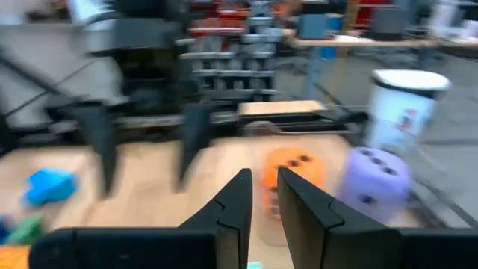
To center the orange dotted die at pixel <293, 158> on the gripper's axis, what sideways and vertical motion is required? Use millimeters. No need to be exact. right by 66 mm and down by 99 mm
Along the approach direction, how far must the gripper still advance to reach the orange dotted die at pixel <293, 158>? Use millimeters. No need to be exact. 223 mm
